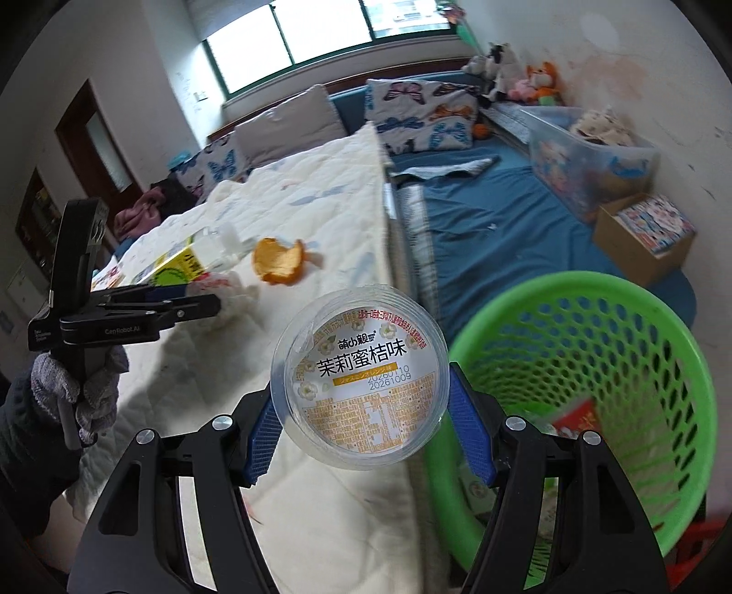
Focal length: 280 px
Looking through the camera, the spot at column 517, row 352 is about 24 centimetres away.
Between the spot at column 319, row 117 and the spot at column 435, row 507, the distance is 162 centimetres.
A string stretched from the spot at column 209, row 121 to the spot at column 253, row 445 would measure 247 centimetres.
